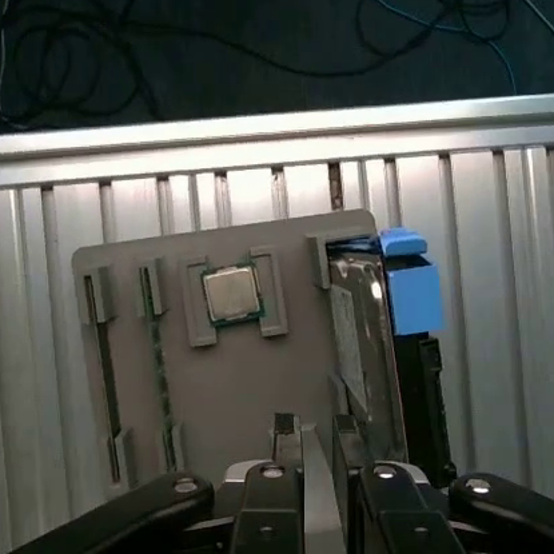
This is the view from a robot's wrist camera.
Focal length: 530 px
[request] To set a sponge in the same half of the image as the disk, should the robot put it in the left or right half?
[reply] right
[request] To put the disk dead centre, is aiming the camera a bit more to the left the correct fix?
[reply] no
